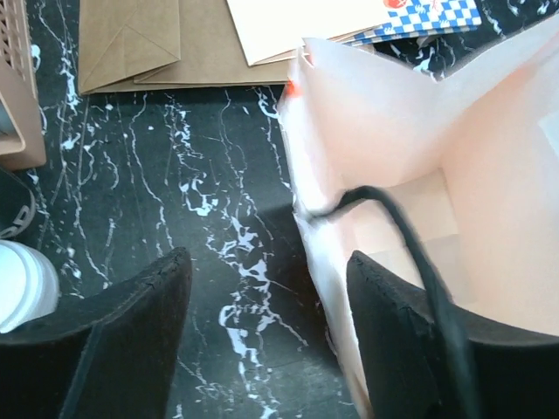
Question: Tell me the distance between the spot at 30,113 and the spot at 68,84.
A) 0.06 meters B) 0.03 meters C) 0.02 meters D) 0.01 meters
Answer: A

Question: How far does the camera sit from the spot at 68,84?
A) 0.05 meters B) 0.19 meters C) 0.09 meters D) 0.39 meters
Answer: D

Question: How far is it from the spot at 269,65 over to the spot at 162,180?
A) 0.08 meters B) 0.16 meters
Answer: B

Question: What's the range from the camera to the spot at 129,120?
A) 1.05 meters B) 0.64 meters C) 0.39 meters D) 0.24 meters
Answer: C

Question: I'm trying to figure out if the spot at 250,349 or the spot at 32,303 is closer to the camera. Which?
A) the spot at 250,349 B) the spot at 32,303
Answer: B

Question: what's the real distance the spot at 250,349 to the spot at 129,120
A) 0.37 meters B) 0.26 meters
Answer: B

